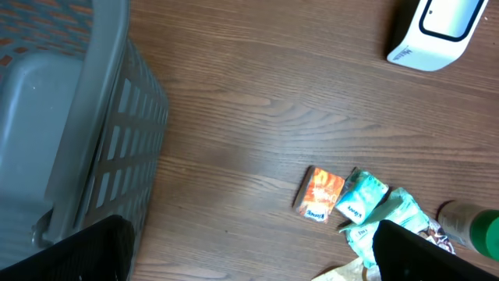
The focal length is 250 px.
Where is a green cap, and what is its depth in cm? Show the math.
Pixel: (484, 233)
Opposite edges: (484, 211), (484, 254)
Size in pixels = 254 - 211 = 43 px
True size ~ 5.6 cm
Depth = focal length * true size / size in pixels = 250 * 5.6 / 43 = 32.6 cm
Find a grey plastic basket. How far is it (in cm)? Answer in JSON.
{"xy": [83, 102], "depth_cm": 11.6}
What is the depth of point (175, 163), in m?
0.400
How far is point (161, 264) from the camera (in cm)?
39.6
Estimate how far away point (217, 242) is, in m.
0.400
